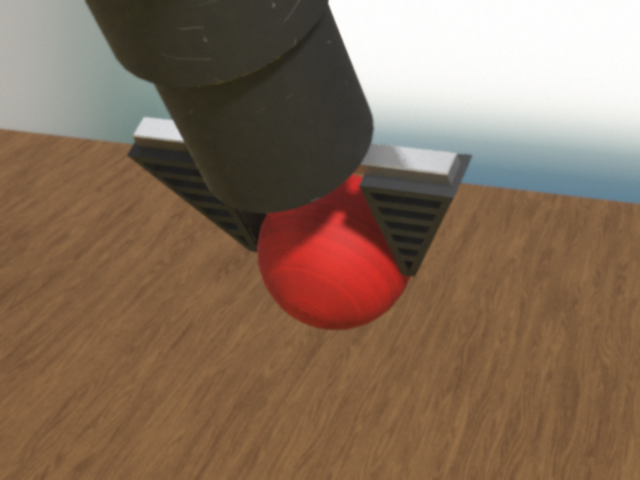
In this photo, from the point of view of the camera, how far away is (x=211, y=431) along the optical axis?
2926 mm

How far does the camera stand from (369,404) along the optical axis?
308.3cm

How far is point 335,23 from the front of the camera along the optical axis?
50.5 centimetres

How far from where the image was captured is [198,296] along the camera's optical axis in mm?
3588

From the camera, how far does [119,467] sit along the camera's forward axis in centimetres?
276.7

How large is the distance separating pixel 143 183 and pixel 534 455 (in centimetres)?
180.1

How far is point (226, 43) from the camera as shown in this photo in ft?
1.510

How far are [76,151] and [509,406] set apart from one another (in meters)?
1.966

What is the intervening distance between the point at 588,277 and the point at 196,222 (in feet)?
3.235

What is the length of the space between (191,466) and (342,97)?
2.330 metres

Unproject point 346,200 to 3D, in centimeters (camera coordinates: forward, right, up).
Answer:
(56.4, 0.9, 1.4)

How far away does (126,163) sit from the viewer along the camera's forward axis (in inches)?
180.23

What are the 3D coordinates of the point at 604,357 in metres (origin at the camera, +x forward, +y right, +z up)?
(3.388, 0.593, -0.245)

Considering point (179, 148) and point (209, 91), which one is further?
point (179, 148)

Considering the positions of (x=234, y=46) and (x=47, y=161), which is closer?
(x=234, y=46)

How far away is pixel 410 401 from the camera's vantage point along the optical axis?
10.199 feet

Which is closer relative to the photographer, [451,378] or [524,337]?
[451,378]

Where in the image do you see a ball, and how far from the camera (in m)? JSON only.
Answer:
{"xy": [330, 261], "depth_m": 0.558}
